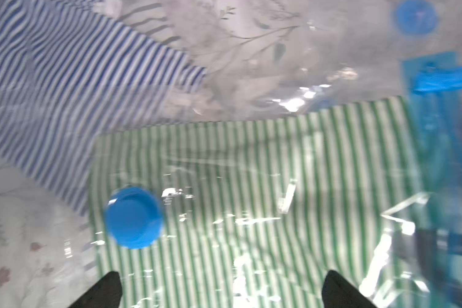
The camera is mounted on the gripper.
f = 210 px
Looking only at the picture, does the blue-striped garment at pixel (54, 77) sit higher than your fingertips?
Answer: yes
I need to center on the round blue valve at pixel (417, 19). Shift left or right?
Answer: right
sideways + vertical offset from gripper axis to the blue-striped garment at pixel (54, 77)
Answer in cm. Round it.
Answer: left: 20 / up: 6
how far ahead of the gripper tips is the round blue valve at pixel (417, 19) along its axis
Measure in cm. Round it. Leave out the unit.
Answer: 27
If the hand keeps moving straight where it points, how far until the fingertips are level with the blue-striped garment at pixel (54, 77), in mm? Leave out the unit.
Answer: 205
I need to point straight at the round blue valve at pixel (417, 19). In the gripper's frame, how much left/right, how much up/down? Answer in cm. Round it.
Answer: right: 27 / up: 13
